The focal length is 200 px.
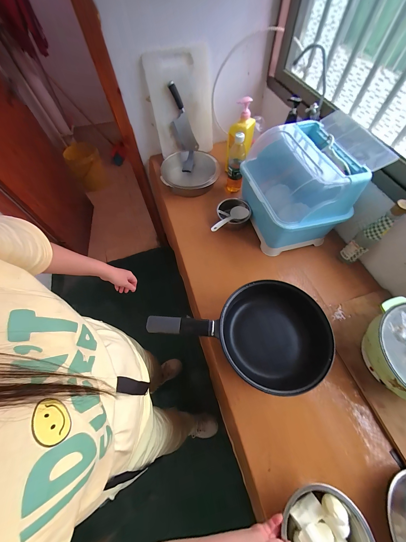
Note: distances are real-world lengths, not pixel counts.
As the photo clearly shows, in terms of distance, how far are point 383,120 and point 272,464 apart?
3.544 feet

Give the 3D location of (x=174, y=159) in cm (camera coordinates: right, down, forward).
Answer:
(-13.5, -51.7, 93.9)

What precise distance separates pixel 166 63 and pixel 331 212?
74.8 cm

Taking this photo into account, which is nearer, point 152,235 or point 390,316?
point 390,316

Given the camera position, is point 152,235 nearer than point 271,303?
No

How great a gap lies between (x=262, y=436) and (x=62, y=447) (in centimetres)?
50.9

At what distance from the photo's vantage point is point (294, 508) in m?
0.423

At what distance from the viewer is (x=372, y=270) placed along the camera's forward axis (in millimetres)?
675

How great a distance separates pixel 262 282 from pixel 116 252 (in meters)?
1.512

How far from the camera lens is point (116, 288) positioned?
0.650 metres

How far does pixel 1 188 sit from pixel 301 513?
1517 mm

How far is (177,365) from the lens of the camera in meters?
1.188

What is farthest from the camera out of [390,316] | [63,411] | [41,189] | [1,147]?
[41,189]

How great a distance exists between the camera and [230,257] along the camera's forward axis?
82.7 centimetres

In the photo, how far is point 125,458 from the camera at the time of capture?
0.371 metres

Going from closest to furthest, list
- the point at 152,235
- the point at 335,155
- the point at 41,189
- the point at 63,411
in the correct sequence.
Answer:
the point at 63,411, the point at 335,155, the point at 41,189, the point at 152,235

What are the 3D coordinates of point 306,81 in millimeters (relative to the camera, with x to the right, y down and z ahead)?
(452, -831, 886)

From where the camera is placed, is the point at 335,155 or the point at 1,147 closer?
the point at 335,155

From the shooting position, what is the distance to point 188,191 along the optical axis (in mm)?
877

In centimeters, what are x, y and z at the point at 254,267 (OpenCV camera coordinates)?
(19.8, -1.4, 77.9)

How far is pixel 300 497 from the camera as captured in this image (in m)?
0.430

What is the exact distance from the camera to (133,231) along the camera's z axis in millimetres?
1824

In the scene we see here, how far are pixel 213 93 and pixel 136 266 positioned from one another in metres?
1.040
